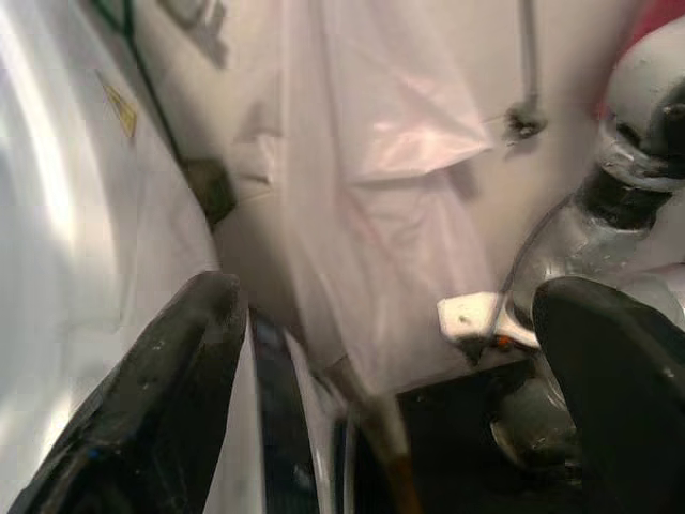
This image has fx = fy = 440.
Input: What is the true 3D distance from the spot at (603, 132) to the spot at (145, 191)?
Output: Approx. 277 mm
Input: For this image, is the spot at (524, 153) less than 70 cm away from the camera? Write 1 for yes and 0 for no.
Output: 1
